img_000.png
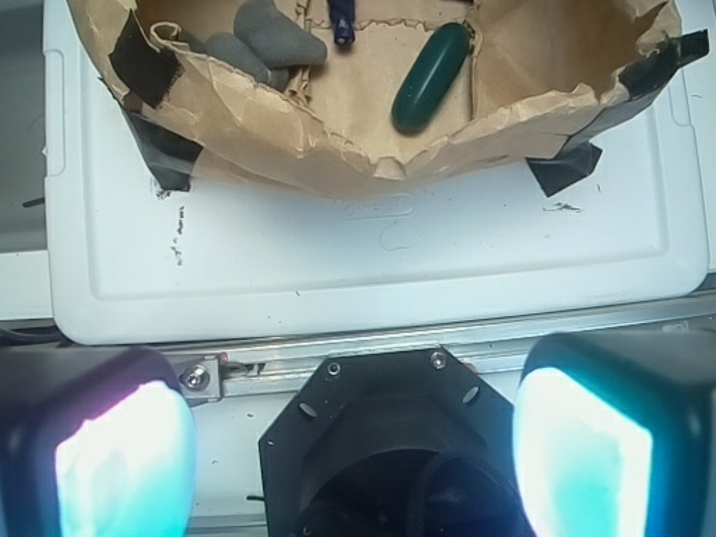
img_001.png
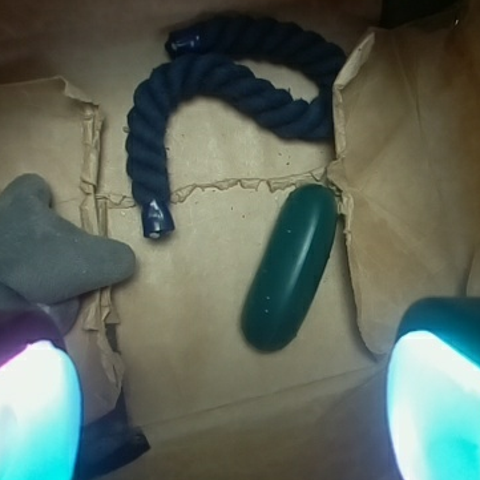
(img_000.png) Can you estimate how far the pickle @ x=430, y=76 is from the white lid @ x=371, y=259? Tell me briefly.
My estimate is 11.4 centimeters.

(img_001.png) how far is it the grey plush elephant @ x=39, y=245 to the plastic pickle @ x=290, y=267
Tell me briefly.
About 9.5 centimeters apart.

